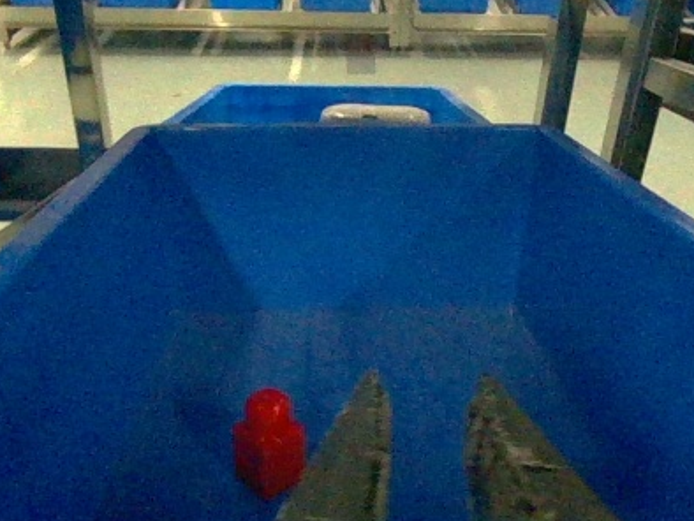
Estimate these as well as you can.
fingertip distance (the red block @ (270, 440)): 0.315 m
